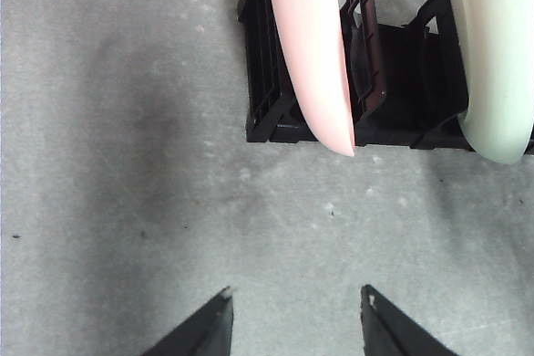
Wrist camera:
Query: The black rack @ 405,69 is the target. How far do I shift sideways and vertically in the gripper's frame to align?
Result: 99 mm to the right; 50 mm up
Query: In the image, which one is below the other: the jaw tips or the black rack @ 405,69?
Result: the jaw tips
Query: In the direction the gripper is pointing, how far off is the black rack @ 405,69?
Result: approx. 301 mm
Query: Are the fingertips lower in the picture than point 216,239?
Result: yes
